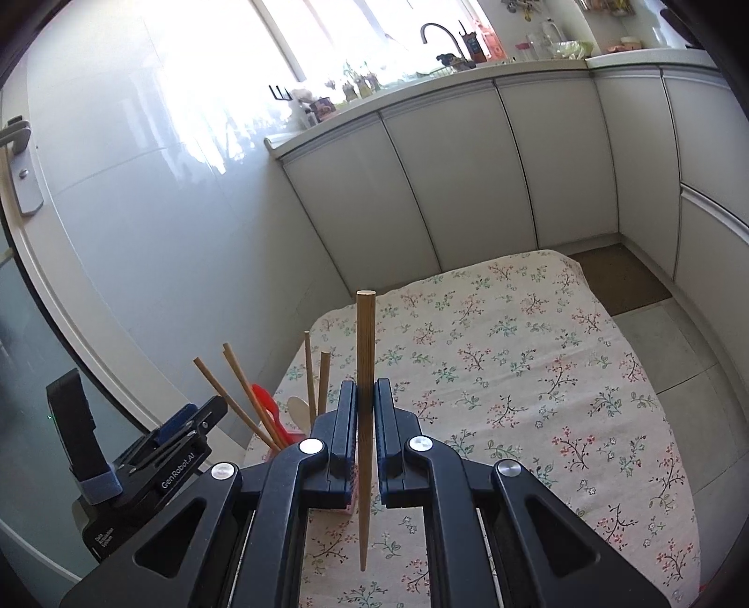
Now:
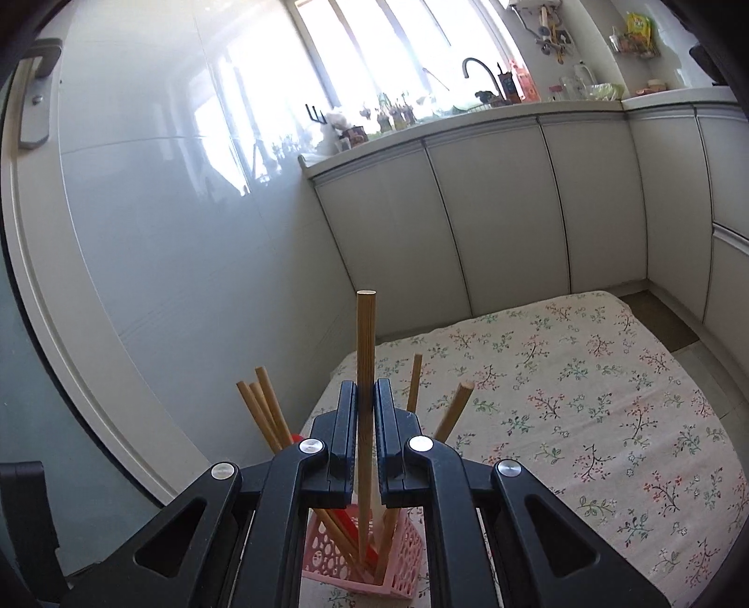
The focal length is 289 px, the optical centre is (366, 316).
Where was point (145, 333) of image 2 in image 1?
[146, 324]
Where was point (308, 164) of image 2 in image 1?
[274, 146]
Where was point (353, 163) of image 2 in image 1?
[318, 139]
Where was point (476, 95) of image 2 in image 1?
[438, 58]
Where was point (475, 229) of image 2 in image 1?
[436, 192]
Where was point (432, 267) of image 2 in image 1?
[398, 229]
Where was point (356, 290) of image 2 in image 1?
[331, 256]
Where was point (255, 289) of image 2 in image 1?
[233, 271]
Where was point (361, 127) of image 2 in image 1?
[327, 98]
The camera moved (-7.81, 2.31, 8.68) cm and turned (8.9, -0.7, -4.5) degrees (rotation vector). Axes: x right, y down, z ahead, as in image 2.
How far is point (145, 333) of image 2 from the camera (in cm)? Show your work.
Same point in image 1: (146, 324)
Lens distortion: too large to triangulate
Depth by eye ≈ 33.1 cm
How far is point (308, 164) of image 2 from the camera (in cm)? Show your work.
Same point in image 1: (274, 146)
Lens distortion: too large to triangulate
Depth by eye ≈ 88.8 cm
